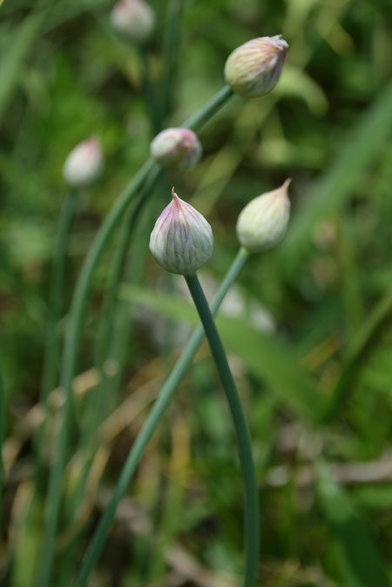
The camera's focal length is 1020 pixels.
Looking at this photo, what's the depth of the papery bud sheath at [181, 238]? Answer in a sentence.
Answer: From the viewpoint of this photo, the papery bud sheath at [181, 238] is 225 mm away.
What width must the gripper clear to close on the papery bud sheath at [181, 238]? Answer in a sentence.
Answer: For the papery bud sheath at [181, 238], the width is 14 mm.
